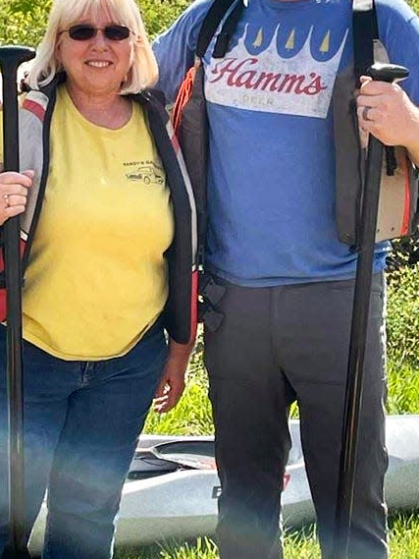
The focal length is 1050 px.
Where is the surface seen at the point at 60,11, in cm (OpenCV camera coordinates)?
(-38, -67, 261)

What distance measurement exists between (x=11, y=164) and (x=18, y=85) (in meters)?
0.23

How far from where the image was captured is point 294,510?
13.2 ft

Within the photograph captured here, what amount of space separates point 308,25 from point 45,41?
2.26 feet

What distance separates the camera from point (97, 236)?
2.56m

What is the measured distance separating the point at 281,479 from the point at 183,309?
23.3 inches

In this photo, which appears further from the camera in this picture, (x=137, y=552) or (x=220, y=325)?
(x=137, y=552)

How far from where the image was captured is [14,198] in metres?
2.41

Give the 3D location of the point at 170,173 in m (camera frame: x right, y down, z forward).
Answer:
(-0.10, -0.27, 2.67)

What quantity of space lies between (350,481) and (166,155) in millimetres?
959

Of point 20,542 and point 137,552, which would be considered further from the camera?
point 137,552

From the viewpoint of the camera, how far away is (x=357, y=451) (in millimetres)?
2792

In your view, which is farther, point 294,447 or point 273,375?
point 294,447

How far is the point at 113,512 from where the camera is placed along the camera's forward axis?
9.42ft

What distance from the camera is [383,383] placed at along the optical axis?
284 cm

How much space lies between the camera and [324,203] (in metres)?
2.74

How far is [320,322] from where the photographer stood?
2.76m

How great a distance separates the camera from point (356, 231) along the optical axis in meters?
2.69

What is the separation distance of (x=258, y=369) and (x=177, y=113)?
0.73 meters

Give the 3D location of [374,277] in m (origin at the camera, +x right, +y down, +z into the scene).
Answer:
(0.44, -0.01, 2.79)

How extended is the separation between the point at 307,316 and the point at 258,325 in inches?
5.3
